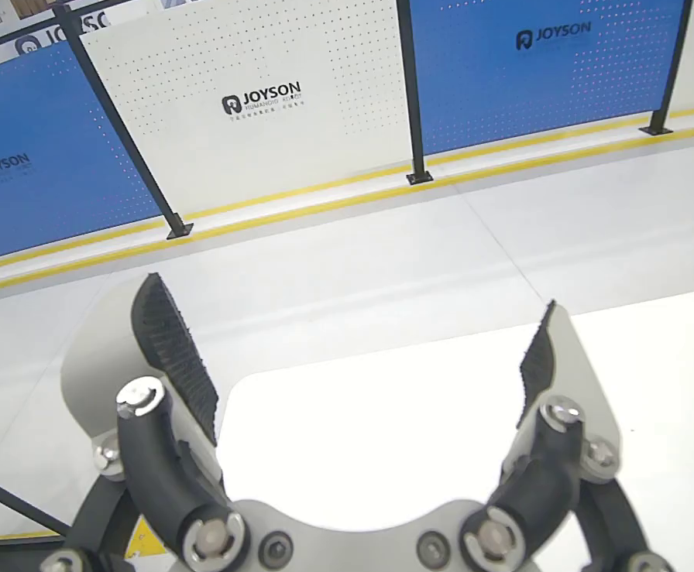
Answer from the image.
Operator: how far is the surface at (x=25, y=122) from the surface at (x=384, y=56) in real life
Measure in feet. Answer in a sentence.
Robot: The surface at (x=25, y=122) lies at a distance from the surface at (x=384, y=56) of about 5.7 feet.
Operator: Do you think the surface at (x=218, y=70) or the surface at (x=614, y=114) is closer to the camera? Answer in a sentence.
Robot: Of the two, the surface at (x=218, y=70) and the surface at (x=614, y=114), the one nearest the camera is the surface at (x=218, y=70).
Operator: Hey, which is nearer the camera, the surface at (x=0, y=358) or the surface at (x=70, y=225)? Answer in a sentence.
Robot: Weighing the surface at (x=0, y=358) against the surface at (x=70, y=225) for camera distance, the nearer is the surface at (x=0, y=358).
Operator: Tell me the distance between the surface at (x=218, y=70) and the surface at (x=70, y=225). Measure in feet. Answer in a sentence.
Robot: From the surface at (x=218, y=70) to the surface at (x=70, y=225) it is 4.0 feet.
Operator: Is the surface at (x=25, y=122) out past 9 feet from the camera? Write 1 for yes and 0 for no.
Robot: 0
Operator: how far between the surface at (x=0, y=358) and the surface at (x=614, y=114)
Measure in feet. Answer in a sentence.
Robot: The segment joining the surface at (x=0, y=358) and the surface at (x=614, y=114) has a length of 11.3 feet.
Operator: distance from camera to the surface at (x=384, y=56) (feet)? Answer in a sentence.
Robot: From the lens, the surface at (x=384, y=56) is about 5.8 feet away.
